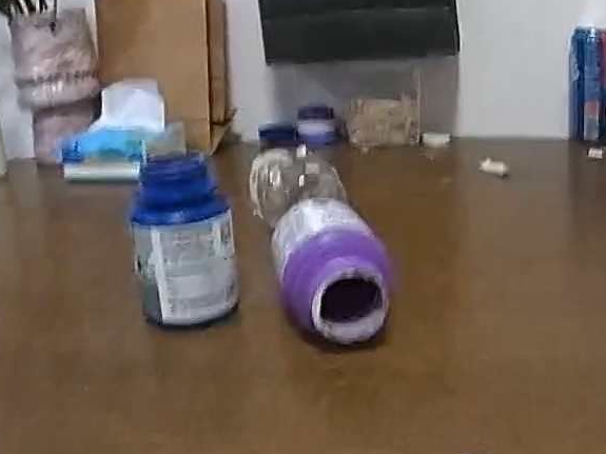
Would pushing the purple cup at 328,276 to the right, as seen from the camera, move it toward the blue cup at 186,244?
No
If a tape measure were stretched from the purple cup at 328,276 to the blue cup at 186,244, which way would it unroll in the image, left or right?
Left
